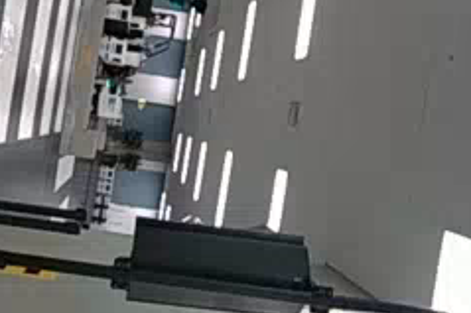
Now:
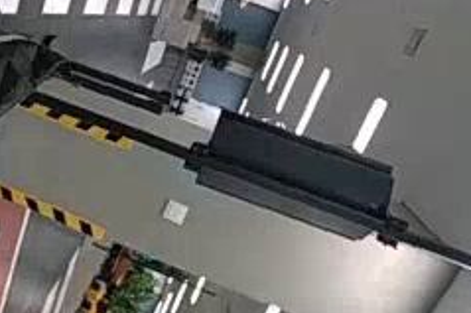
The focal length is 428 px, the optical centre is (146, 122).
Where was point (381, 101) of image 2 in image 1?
[281, 172]
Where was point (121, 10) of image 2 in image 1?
[22, 134]
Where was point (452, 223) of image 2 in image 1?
[371, 274]
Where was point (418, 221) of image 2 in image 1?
[345, 279]
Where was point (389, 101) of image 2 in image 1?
[288, 171]
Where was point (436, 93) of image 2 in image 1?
[323, 156]
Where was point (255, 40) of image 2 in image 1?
[160, 135]
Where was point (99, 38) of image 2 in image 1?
[4, 166]
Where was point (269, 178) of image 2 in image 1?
[195, 278]
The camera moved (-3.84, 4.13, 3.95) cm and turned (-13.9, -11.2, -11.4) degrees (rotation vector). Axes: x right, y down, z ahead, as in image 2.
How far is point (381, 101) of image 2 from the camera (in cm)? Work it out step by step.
In image 1: (281, 172)
Lens distortion: small
Corrected for the turn = (281, 172) rotated by (13.9, 11.2, 11.4) degrees = (375, 104)
Shift in x = 375 - 381 = -6 px, too small to triangulate
Depth by eye ≈ 401.5 cm
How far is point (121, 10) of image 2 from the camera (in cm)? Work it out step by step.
In image 1: (22, 134)
Lens distortion: small
Corrected for the turn = (22, 134) rotated by (13.9, 11.2, 11.4) degrees = (117, 14)
Shift in x = 117 - 121 = -4 px, too small to triangulate
Depth by eye ≈ 423.8 cm
